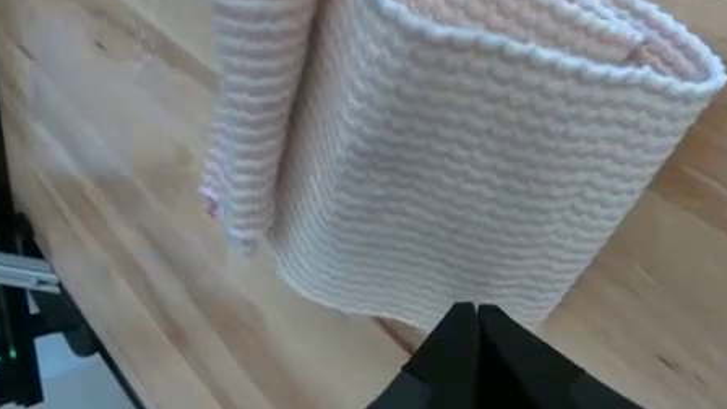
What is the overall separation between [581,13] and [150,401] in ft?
1.260

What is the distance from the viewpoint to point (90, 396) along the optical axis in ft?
8.591

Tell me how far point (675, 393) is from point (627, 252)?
33mm

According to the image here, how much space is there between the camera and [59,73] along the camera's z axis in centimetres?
36.3

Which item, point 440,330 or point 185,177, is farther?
point 185,177

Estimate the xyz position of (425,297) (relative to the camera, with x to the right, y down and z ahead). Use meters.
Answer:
(0.016, 0.024, 0.132)

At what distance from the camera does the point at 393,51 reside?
9.6cm

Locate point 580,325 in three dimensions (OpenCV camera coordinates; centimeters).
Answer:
(5.3, 2.9, 12.1)

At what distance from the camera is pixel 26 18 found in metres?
0.386

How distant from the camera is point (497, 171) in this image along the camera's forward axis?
0.104 metres

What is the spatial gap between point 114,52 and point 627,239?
27.4 centimetres

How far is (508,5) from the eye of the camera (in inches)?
3.77

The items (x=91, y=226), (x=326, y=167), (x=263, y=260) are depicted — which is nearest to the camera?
(x=326, y=167)

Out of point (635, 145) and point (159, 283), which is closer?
point (635, 145)

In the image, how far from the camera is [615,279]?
11.2 centimetres

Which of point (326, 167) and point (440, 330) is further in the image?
point (326, 167)

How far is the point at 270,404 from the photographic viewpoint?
0.249 m

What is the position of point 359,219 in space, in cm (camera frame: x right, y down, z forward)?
(0.0, 0.4, 12.2)

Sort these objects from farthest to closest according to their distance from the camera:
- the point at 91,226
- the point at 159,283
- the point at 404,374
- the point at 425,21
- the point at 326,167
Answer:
the point at 91,226, the point at 159,283, the point at 326,167, the point at 425,21, the point at 404,374

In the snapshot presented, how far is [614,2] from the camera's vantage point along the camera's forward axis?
9.5 centimetres

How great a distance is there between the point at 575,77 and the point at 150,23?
0.220 metres

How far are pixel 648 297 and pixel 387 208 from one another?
61 millimetres

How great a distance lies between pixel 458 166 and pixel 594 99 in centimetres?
2.9
